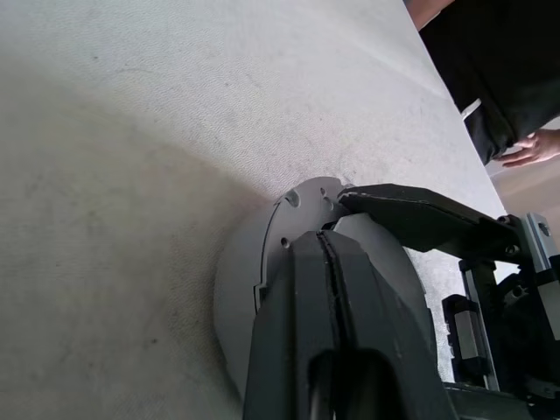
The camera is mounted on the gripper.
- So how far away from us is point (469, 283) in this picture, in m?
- Point (469, 283) sits about 0.146 m away.
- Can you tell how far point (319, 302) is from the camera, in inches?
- Maybe 2.5 in.
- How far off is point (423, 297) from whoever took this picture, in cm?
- Around 13.4 cm.
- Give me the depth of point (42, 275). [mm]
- I'd estimate 82 mm.
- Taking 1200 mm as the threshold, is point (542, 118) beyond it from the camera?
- No.
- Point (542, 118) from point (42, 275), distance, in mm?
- Close to 963 mm.
